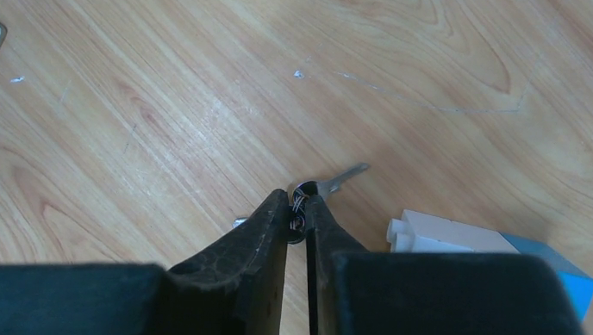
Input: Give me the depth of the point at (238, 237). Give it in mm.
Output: About 99 mm.
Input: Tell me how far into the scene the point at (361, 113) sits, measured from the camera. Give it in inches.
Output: That's 5.7 in.
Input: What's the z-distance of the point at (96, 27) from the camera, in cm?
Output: Looks like 15.6 cm.
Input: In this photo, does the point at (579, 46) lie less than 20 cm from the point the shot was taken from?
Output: Yes
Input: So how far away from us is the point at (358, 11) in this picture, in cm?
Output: Somewhere near 13.9 cm.
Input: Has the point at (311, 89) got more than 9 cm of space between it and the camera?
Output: Yes
